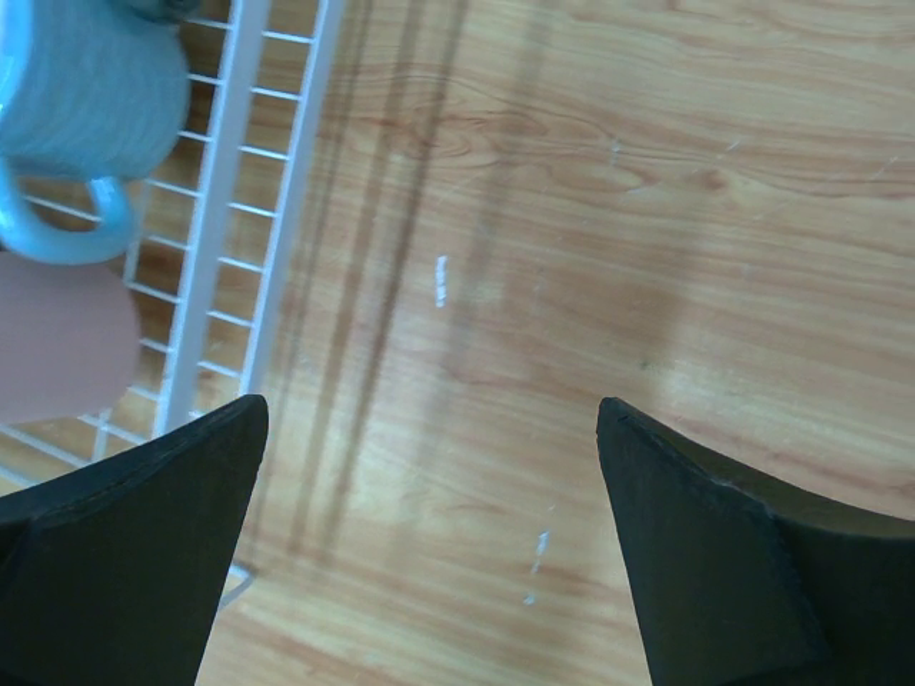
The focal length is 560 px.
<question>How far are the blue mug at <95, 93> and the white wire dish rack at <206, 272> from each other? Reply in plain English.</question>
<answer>3.4in</answer>
